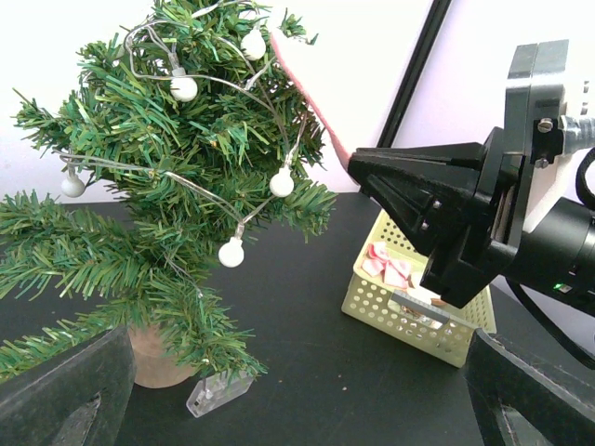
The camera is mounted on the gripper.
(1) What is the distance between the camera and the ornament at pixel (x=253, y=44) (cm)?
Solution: 22.2 centimetres.
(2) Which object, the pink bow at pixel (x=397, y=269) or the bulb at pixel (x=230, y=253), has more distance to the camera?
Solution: The pink bow.
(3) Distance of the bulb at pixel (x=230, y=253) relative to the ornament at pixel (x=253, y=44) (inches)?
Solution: 5.1 inches.
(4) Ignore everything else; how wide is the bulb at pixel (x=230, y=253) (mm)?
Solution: 14 millimetres.
